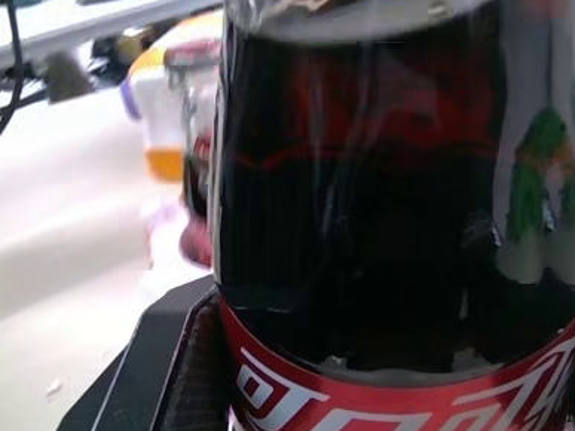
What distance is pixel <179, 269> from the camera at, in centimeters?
27.0 cm.

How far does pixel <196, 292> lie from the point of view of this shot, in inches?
3.2 in.

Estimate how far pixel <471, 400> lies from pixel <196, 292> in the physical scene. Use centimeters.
3.8 cm.

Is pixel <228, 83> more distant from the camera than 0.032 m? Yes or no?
Yes.

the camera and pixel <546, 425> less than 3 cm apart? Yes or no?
No.

